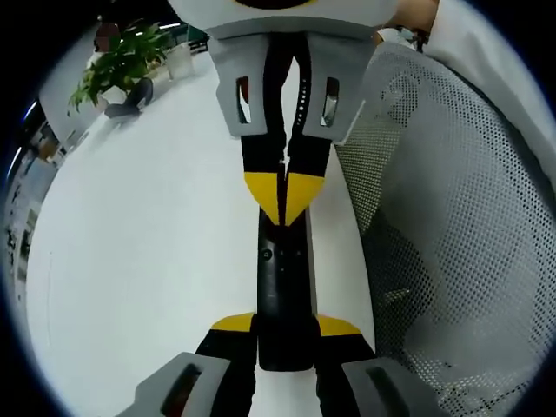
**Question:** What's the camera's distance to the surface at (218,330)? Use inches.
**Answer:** 3.1 in.

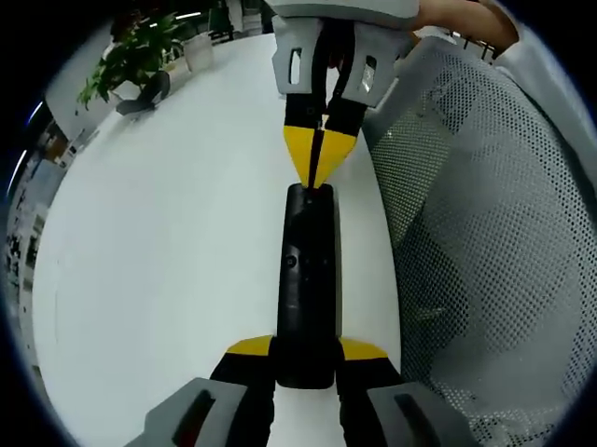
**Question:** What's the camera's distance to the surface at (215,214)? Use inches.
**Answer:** 6.8 in.

